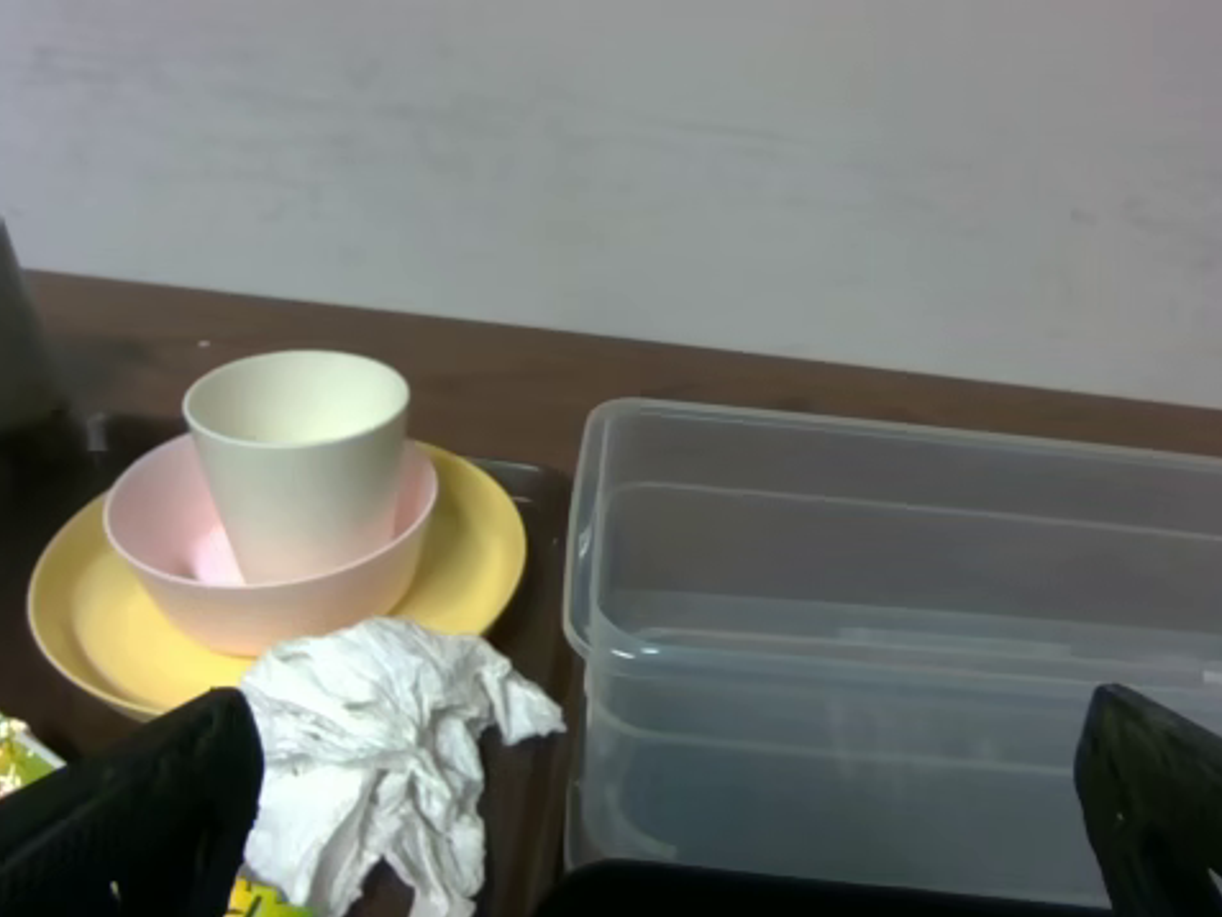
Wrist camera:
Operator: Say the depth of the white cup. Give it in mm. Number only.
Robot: 322
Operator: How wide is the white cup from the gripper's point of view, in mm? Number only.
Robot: 69
